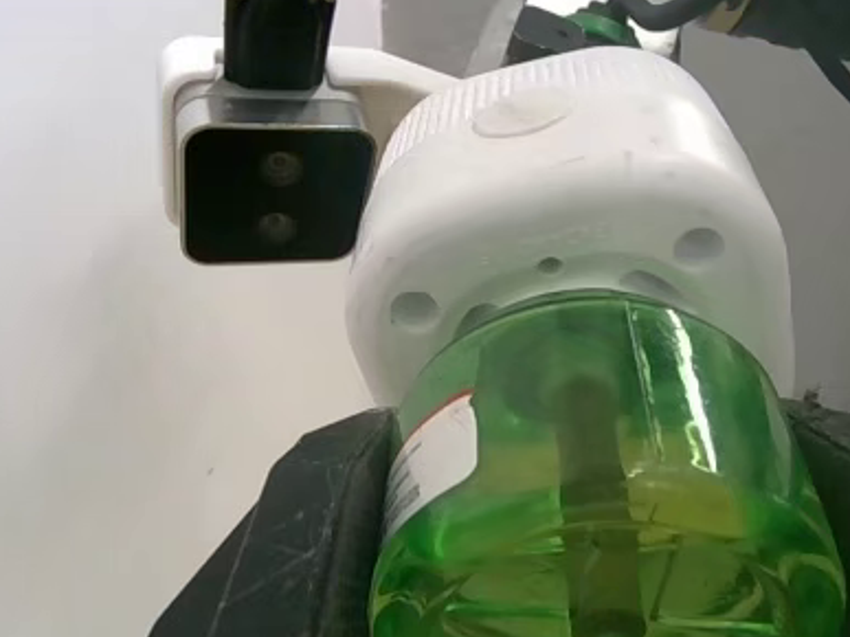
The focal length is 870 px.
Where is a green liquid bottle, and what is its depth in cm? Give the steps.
Location: (609, 576)
Endpoints: (385, 524), (826, 524)
Apparent span = 826 - 385 = 441 px
Physical span ≈ 3.7 cm
Distance = focal length · physical span / apparent span = 870 · 3.7 / 441 = 7.3 cm
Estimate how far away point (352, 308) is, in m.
0.106
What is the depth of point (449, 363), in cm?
8.7
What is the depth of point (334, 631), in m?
0.064
